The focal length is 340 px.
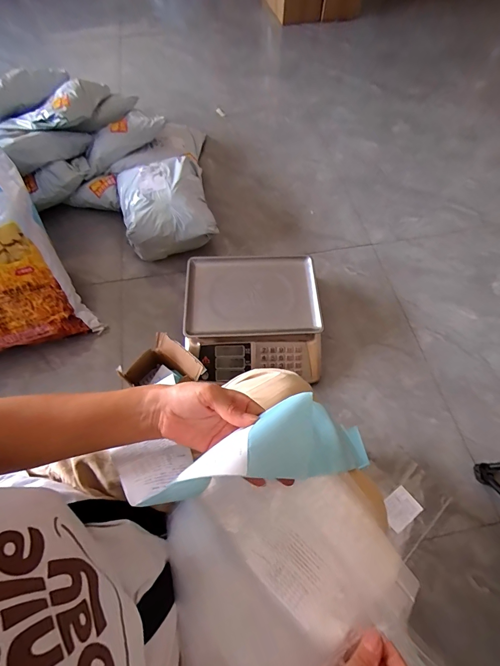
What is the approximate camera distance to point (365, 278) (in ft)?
3.258

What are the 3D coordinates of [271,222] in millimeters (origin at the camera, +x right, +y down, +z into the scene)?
(71, -362, 1095)

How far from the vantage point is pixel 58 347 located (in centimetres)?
91.5

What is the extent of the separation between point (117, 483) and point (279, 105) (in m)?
1.471

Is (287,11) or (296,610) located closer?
(296,610)

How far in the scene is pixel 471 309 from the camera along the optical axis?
0.942 meters

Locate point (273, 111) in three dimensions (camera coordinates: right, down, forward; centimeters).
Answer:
(9.5, -89.2, 134.9)

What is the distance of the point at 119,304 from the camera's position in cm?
97.8

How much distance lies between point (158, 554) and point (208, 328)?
1.689 feet

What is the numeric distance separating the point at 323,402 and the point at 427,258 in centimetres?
57.6

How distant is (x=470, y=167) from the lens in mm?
1183

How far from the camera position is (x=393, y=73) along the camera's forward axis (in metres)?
1.547

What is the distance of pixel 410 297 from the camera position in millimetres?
974

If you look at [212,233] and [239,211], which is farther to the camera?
[239,211]

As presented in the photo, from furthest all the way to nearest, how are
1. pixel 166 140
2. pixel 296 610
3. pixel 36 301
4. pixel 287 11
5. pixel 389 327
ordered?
1. pixel 287 11
2. pixel 166 140
3. pixel 389 327
4. pixel 36 301
5. pixel 296 610

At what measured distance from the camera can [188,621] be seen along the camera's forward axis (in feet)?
1.141

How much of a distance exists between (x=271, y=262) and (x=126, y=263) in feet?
1.483

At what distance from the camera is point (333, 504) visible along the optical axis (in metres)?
0.343

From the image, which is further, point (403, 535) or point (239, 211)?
point (239, 211)

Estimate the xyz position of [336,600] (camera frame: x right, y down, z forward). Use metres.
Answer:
(0.081, 0.253, 0.317)

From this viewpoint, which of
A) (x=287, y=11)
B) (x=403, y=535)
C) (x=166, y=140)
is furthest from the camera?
(x=287, y=11)

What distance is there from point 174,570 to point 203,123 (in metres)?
1.374

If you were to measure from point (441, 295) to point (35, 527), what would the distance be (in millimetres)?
1044
